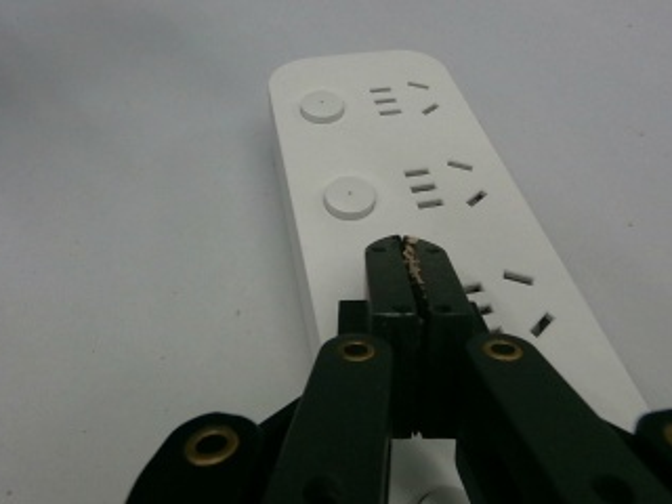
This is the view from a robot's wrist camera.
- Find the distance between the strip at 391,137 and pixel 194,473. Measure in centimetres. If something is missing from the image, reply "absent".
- The actual distance between the strip at 391,137 and pixel 194,473 is close to 12 cm.
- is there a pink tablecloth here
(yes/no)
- No.
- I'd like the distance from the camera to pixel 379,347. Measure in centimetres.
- The depth at pixel 379,347 is 7 cm.
